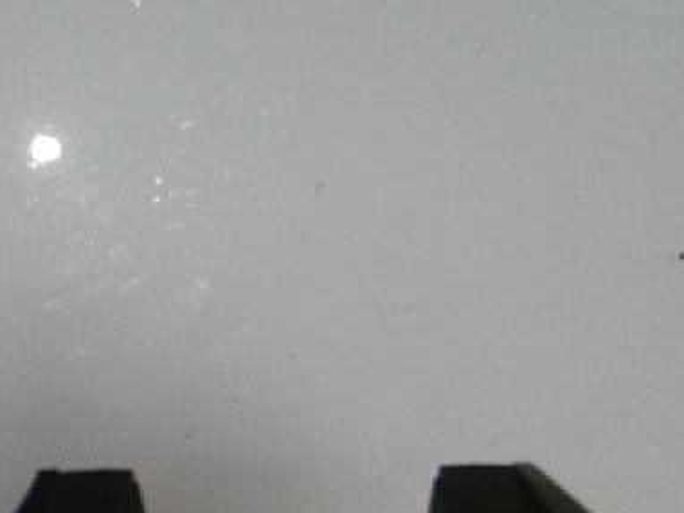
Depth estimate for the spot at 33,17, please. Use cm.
Maybe 38.8 cm.
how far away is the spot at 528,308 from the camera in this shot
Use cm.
Maybe 36.0 cm.
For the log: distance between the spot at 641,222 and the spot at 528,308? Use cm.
Looks like 6.6 cm.
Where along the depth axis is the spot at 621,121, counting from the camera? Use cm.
Roughly 40.6 cm from the viewpoint.
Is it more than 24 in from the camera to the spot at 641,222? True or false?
False
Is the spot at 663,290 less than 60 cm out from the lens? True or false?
True
